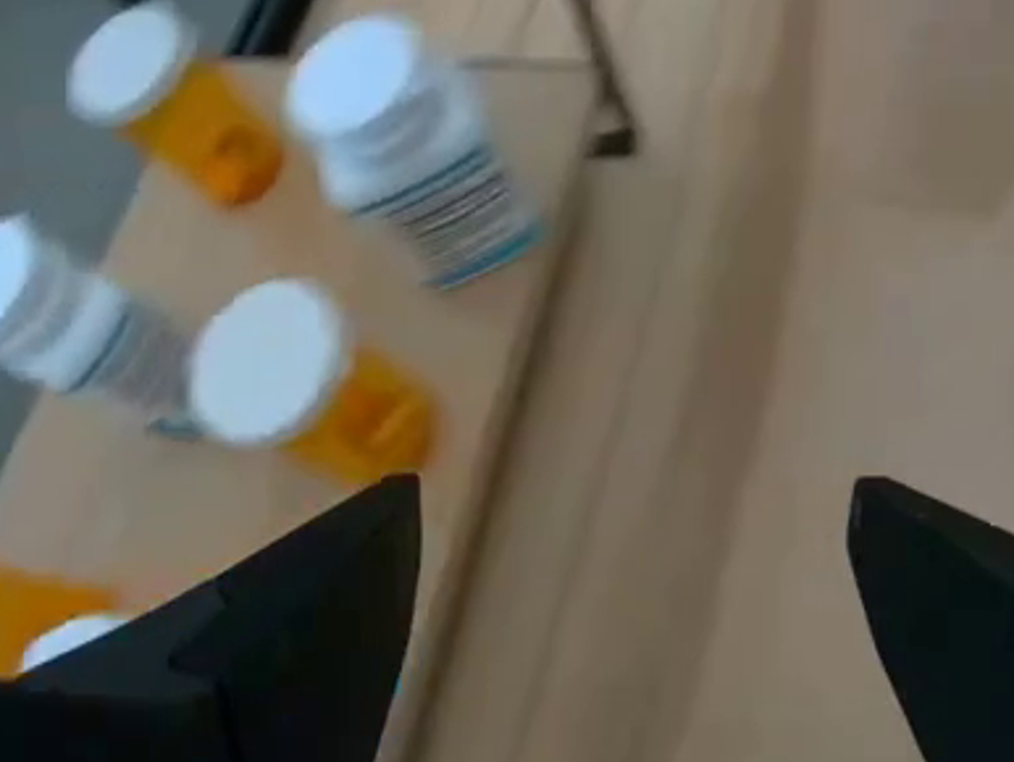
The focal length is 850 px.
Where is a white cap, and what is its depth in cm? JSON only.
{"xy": [269, 356], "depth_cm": 21.5}
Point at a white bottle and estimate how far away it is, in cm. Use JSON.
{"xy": [379, 95], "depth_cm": 21.7}
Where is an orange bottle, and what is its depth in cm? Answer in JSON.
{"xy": [158, 93], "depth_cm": 27.9}
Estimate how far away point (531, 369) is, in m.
0.319
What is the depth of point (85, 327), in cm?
24.5
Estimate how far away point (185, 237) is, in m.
0.335
